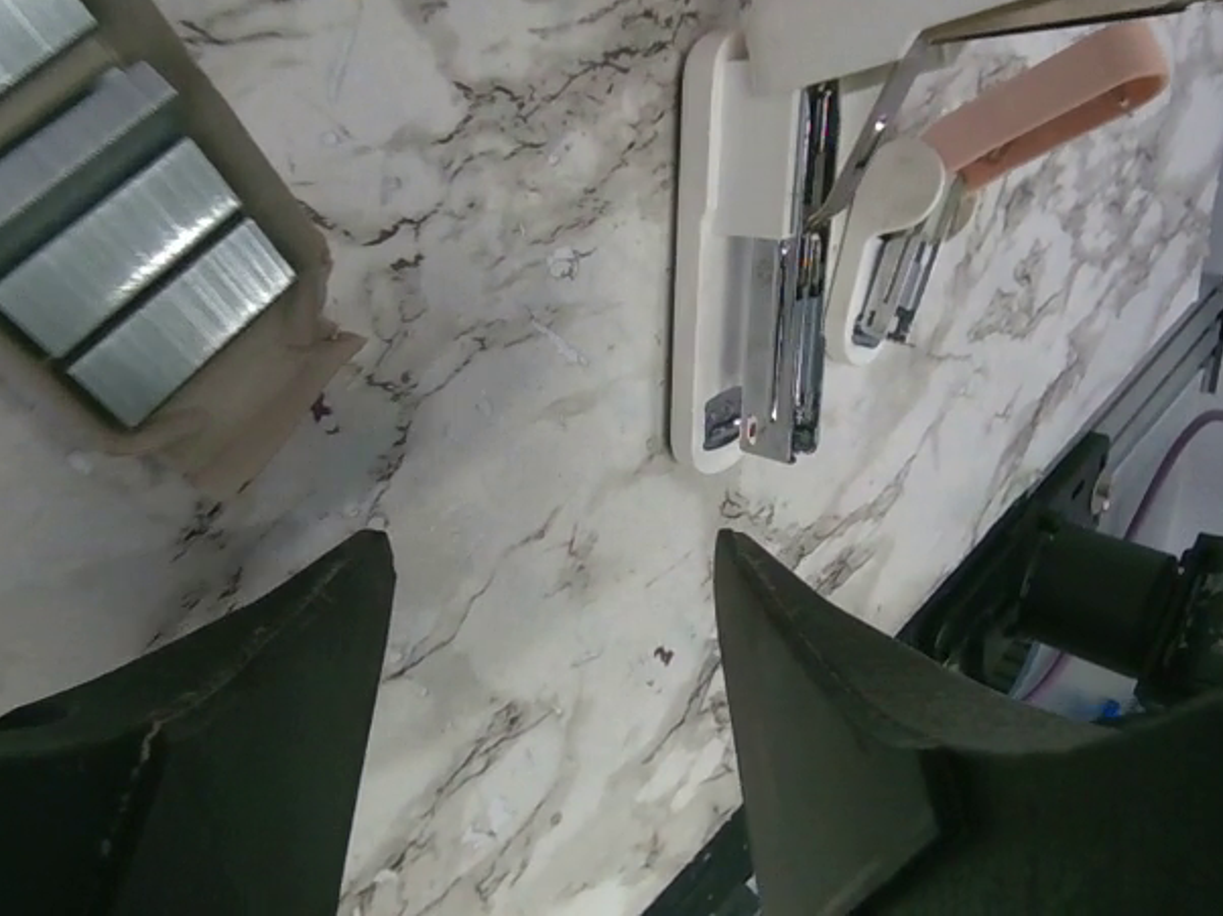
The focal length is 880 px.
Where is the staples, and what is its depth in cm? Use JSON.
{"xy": [110, 246], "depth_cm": 12.1}
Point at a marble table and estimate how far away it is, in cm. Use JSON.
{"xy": [537, 63], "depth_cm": 17.0}
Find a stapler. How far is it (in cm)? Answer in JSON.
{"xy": [728, 246], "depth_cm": 21.0}
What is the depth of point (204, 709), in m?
0.075
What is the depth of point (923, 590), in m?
0.379
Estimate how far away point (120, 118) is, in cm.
11.2
